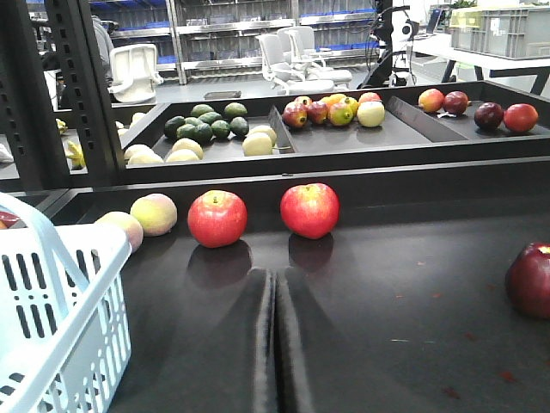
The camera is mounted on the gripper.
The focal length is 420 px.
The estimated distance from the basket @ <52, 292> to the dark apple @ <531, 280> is 0.476 m.
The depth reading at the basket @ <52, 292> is 0.321 m.
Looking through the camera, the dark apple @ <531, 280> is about 0.473 m away.
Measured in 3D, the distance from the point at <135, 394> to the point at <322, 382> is 0.439 m.
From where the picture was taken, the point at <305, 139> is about 1.245 m away.
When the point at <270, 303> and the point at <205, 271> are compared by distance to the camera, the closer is the point at <270, 303>.
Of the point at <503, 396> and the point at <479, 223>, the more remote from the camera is the point at <479, 223>.
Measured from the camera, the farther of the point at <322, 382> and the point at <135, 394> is the point at <135, 394>.
